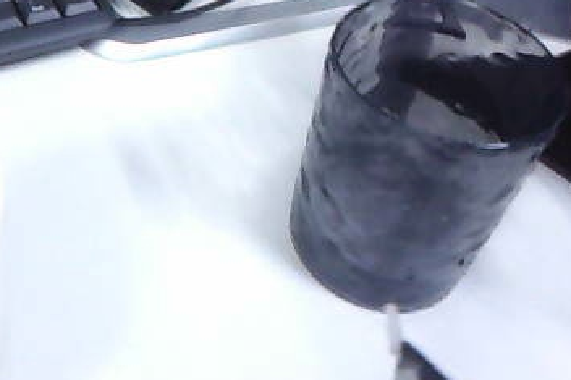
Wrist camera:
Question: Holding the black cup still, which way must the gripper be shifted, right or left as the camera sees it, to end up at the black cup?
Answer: Right.

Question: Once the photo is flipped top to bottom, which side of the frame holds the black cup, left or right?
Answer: Right.

